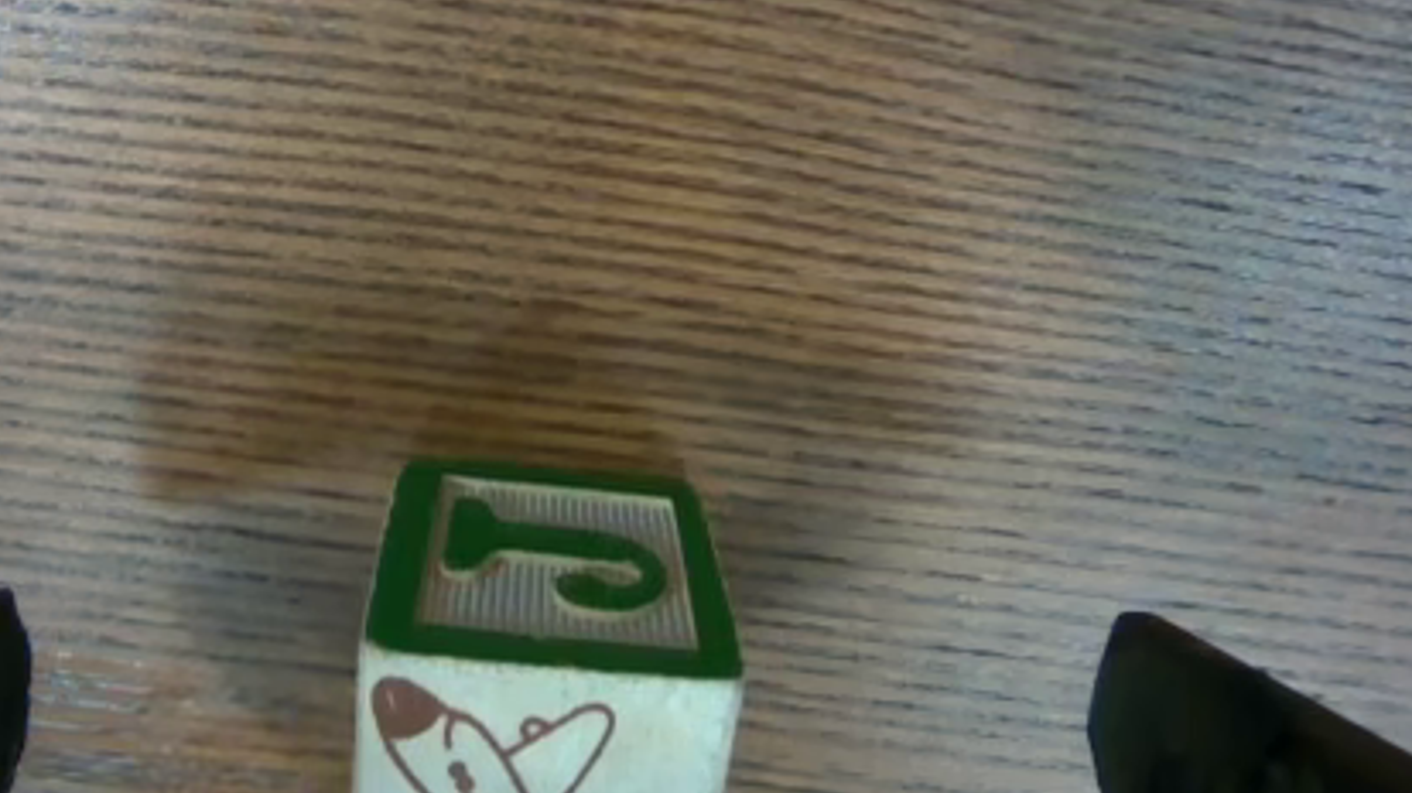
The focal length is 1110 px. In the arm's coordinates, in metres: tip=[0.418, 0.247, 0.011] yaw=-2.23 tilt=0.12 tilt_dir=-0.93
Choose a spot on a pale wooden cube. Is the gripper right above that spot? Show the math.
Pale wooden cube: pixel (552, 637)
Where the gripper would land: (558, 667)
Gap right in the image ≈ -0.001 m
Gap up in the image ≈ 0.009 m
Image right, in the arm's axes = (cos(yaw), sin(yaw)) = (cos(-2.23), sin(-2.23)) = (-0.612, -0.790)
Image up, in the arm's axes = (-sin(yaw), cos(yaw)) = (0.790, -0.612)
Move = gap right × image right + gap up × image up = -0.001 × (-0.612, -0.790) + 0.009 × (0.790, -0.612) = (0.008, -0.005) m
Target = tip + move = (0.418, 0.247) + (0.008, -0.005) = (0.426, 0.242) m
Length of the move = √(0.008² + (-0.005)²) = 0.009 m
Lined up (within 0.02 m)? 0.009 < 0.02, so yes
